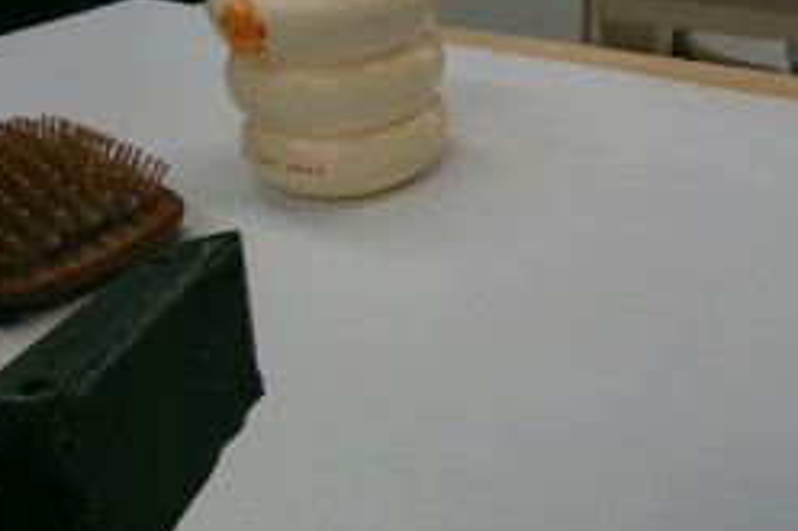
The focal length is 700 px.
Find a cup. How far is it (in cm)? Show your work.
Position in the image: (336, 65)
Edge pixels: (228, 85), (441, 55)
Size in the image = √((441 − 228)² + (85 − 55)²) = 215 px
Actual size ≈ 9.7 cm
Depth = focal length × actual size ÷ size in the image = 700 × 9.7 ÷ 215 = 31.6 cm
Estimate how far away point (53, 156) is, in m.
0.31
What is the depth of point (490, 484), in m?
0.20
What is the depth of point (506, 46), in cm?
56.3
